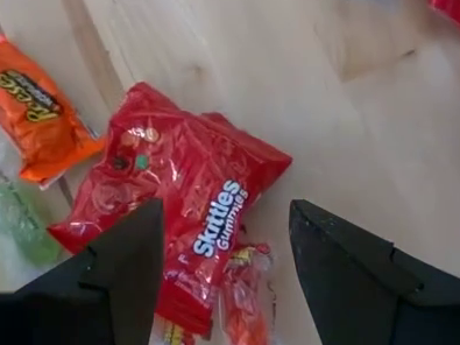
1. How far off is the small orange packet at (21,97) from the fingertips in each gripper direction?
[a] left: 3.4 inches, down: 0.8 inches and forward: 2.6 inches
[b] right: 3.4 inches, up: 0.8 inches and forward: 2.6 inches
[c] left: 3.4 inches, up: 0.8 inches and forward: 2.6 inches
[d] right: 3.4 inches, down: 0.8 inches and forward: 2.6 inches
[c]
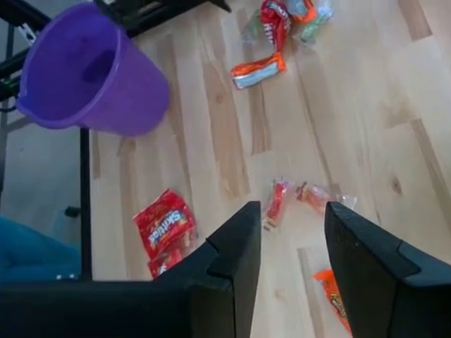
2. How far off is the red packet at (163,221) from the fingertips in each gripper direction?
[a] right: 6.3 inches, down: 6.3 inches and forward: 10.6 inches
[b] right: 6.3 inches, up: 6.3 inches and forward: 10.6 inches
[c] left: 6.3 inches, up: 6.3 inches and forward: 10.6 inches
[d] left: 6.3 inches, down: 6.3 inches and forward: 10.6 inches
[d]
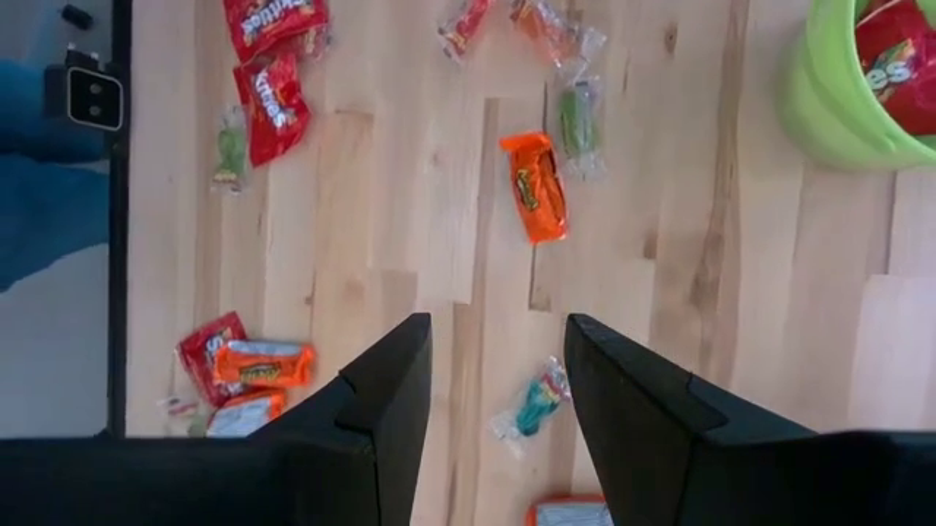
3. How far off is the red candy packet at (268,81) from the fingertips in each gripper direction?
[a] right: 6.5 inches, down: 2.2 inches and forward: 11.8 inches
[b] right: 6.5 inches, up: 2.2 inches and forward: 11.8 inches
[c] left: 6.5 inches, down: 2.2 inches and forward: 11.8 inches
[d] left: 6.5 inches, up: 2.2 inches and forward: 11.8 inches
[d]
